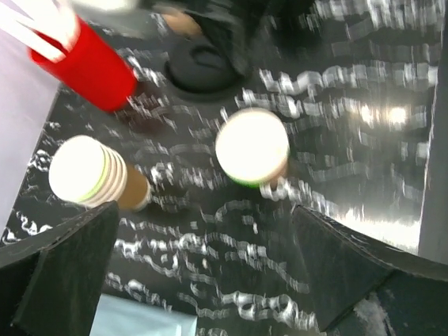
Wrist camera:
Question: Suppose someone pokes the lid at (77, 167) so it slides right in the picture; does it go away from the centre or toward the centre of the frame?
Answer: toward the centre

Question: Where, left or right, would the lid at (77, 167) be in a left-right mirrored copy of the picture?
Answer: right

